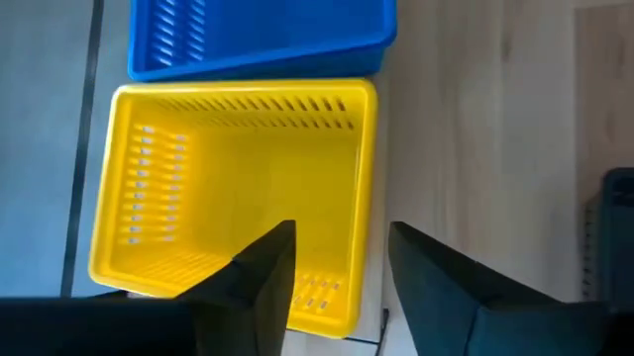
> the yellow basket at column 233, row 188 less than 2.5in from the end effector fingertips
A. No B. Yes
A.
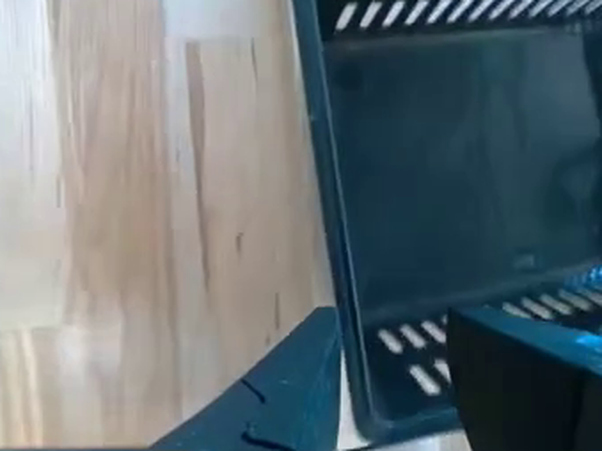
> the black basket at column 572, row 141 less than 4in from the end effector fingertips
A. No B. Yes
A.
